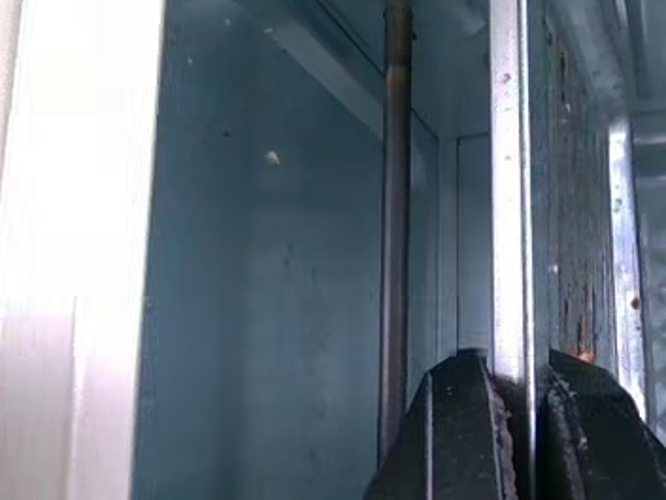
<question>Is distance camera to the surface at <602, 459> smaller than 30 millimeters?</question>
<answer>No.</answer>
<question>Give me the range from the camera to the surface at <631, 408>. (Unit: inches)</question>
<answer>2.8 inches.</answer>
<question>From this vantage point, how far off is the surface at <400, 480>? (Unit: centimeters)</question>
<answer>6.7 centimeters.</answer>
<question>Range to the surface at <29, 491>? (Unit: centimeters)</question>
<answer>9.2 centimeters.</answer>
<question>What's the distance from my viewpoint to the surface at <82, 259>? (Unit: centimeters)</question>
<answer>10.5 centimeters.</answer>
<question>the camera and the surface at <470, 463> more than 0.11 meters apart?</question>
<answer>No.</answer>
